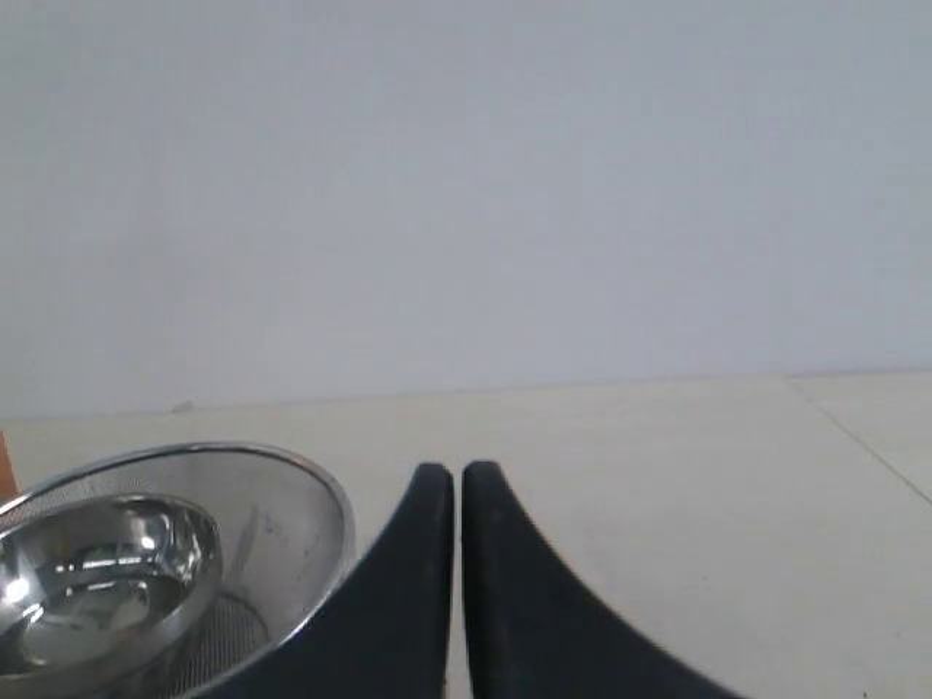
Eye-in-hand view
**Where is the bowl @ (108, 578) left-right relative to the gripper fingers, and how far in mm?**
Close to 197 millimetres to the left.

**How far ahead of the fingertips is the bowl @ (108, 578), measured along the gripper's pointing direction in mm?**
The bowl @ (108, 578): 232 millimetres.

